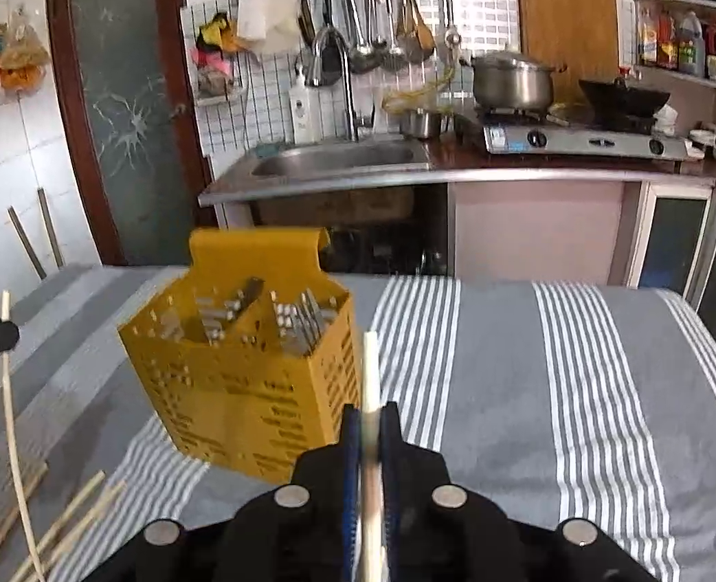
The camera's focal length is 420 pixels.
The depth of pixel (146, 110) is 55.7 inches.
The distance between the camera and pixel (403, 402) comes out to 14.0 inches.
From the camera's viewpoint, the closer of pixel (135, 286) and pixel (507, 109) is pixel (135, 286).
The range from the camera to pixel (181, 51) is 51.1 inches.
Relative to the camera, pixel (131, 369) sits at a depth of 16.5 inches.
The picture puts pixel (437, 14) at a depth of 48.8 inches.
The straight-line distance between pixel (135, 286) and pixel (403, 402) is 17.9 inches.
